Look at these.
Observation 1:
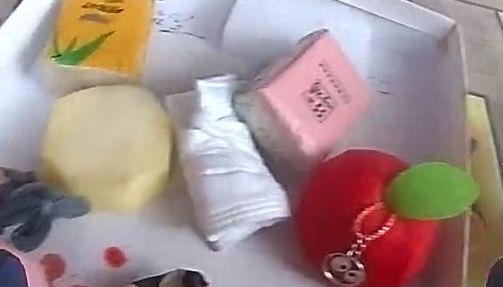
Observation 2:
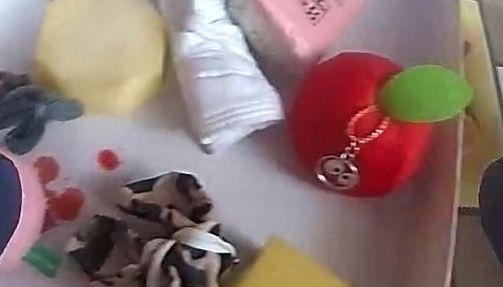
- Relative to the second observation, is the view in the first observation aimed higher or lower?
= higher
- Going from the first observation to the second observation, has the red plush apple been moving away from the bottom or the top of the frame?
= the bottom
